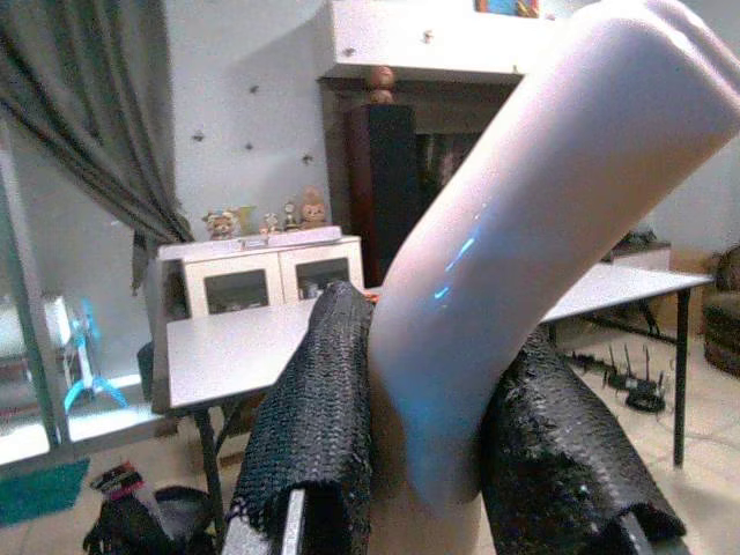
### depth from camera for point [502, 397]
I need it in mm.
67 mm

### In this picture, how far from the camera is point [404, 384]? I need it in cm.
6.8 cm

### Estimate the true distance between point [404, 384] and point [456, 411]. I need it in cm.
0.8 cm

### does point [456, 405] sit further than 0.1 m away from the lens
no

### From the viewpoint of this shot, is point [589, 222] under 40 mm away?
no

